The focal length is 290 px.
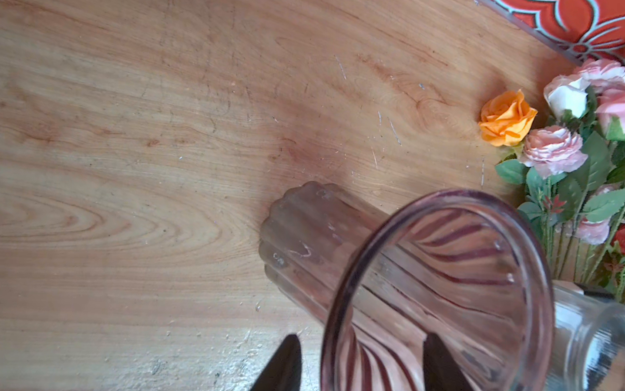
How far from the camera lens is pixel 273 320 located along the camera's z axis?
29.8 cm

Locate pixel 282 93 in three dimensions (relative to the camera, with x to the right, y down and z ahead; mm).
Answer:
(-27, -94, 290)

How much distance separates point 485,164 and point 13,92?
17.94 inches

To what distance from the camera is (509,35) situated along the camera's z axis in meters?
0.360

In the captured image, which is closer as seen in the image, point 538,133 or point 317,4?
point 317,4

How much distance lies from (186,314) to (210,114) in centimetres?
16.5

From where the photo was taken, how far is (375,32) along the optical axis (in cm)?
31.1

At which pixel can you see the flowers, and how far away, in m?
(613, 165), 0.320 m

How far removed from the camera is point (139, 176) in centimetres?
26.7

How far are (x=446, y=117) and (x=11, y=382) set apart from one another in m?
0.443

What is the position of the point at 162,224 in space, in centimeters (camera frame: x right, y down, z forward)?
(-12.3, 2.2, 27.2)

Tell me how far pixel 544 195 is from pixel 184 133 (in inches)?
16.75

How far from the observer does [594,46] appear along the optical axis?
38.2cm

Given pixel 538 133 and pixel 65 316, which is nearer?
pixel 65 316

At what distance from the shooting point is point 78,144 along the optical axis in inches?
10.10

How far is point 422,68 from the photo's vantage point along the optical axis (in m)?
0.328

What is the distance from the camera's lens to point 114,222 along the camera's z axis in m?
0.264

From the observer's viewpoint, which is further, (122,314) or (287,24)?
(287,24)

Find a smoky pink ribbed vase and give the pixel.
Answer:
(437, 292)
